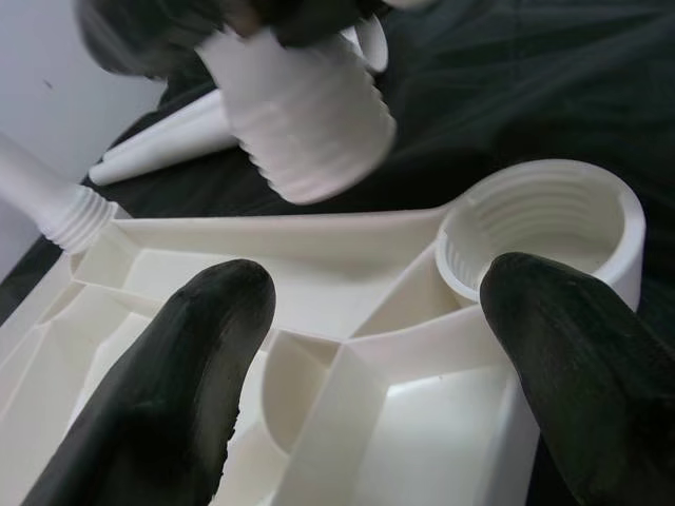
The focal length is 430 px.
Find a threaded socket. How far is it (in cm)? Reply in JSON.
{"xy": [544, 237], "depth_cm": 13.2}
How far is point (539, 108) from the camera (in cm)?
18.5
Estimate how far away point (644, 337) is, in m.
0.061
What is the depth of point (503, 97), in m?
0.202
